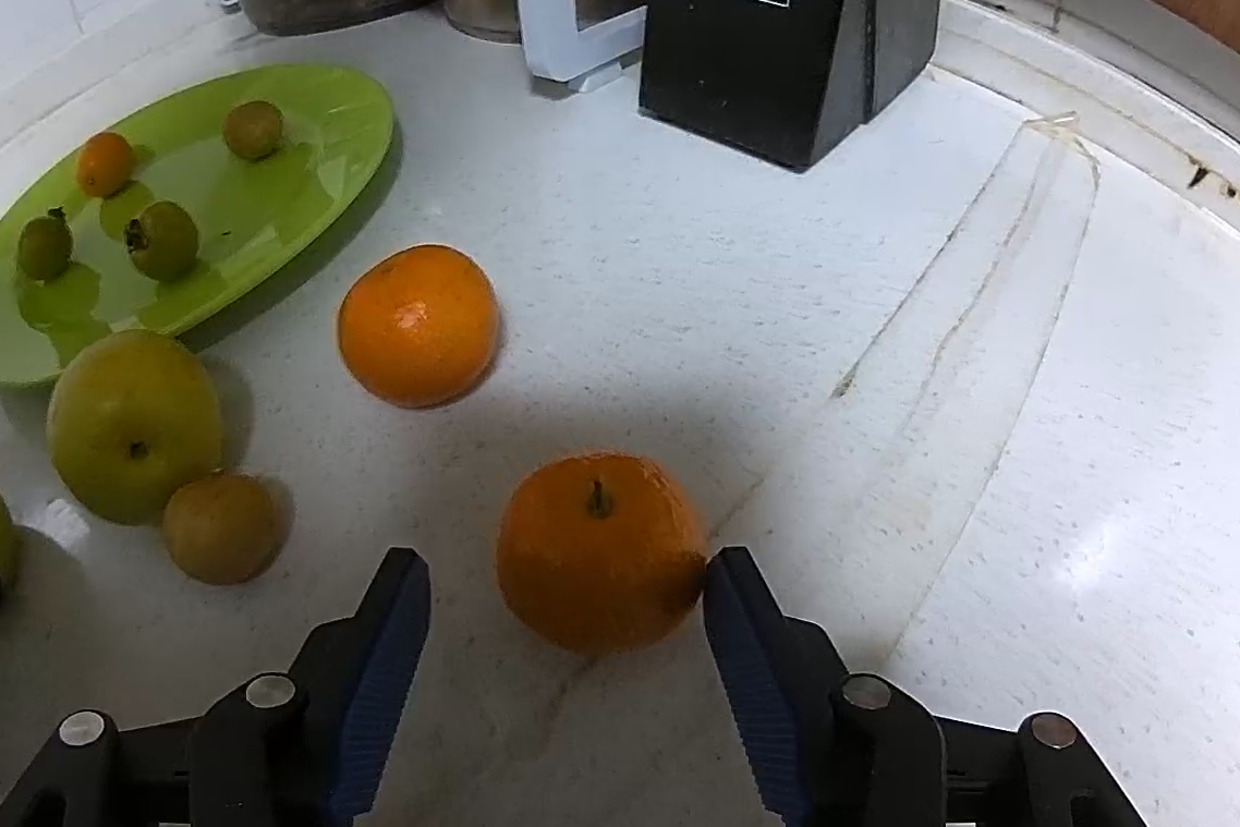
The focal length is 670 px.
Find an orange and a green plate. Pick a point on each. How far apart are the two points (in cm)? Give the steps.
Orange: at (602, 558), depth ≈ 11.2 cm
Green plate: at (14, 332), depth ≈ 19.7 cm
Difference across the image ≈ 22.7 cm
Depth difference = 19.7 − 11.2 = 8.5 cm
Total distance = √(difference across the image² + depth difference²) = √(22.7² + 8.5²) = 24.2 cm
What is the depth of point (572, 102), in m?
0.287
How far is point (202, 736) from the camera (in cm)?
6.3
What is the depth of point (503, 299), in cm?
20.3
